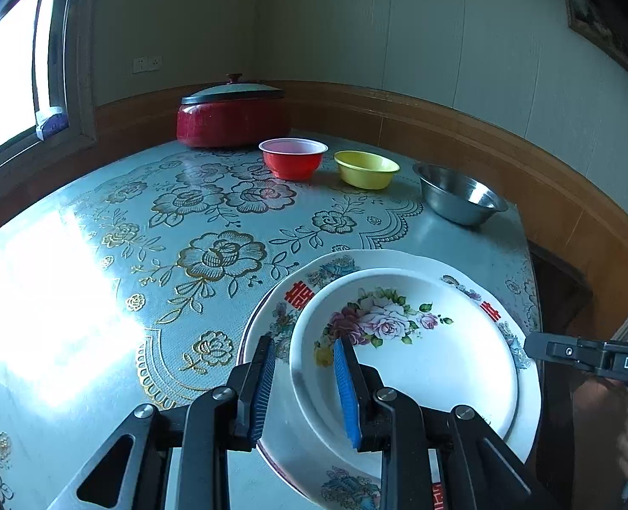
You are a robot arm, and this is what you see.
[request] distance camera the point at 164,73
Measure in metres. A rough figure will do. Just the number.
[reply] 0.97
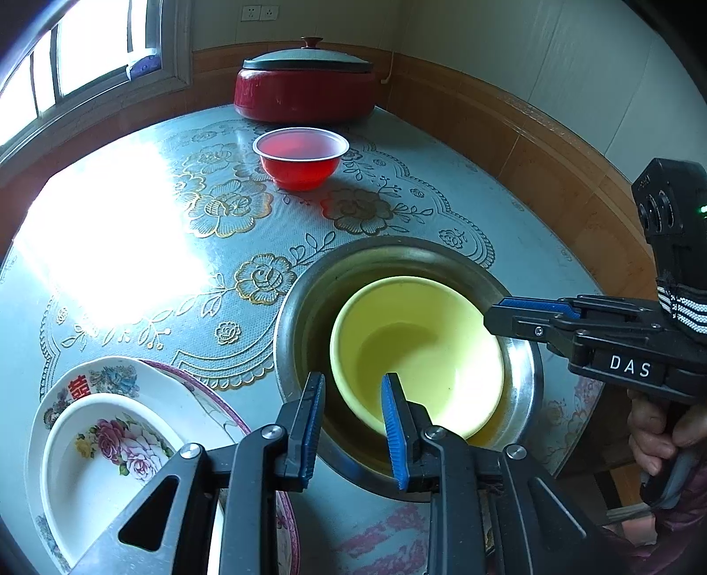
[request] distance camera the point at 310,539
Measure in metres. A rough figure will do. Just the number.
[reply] 0.13
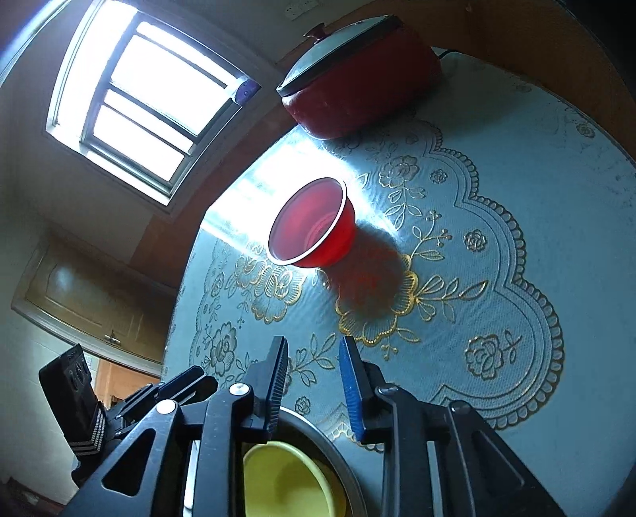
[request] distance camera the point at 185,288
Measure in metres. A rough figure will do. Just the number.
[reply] 0.67
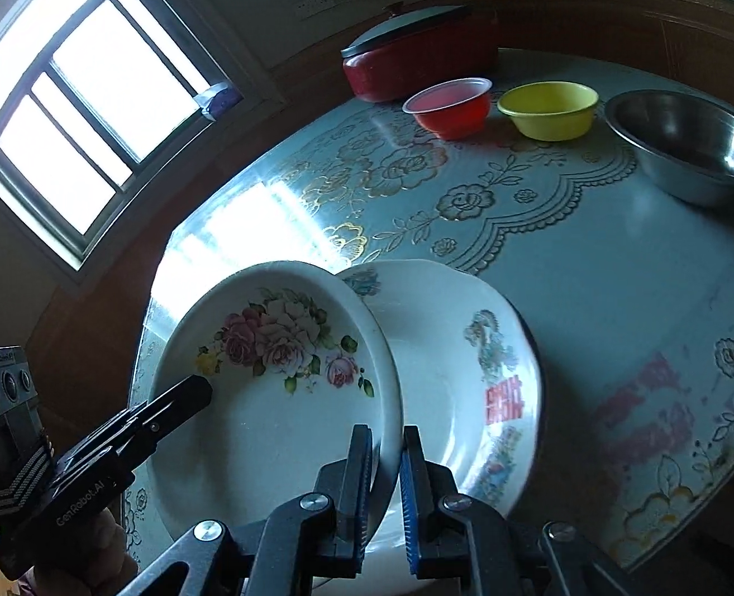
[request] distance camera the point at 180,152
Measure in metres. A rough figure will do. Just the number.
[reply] 1.22
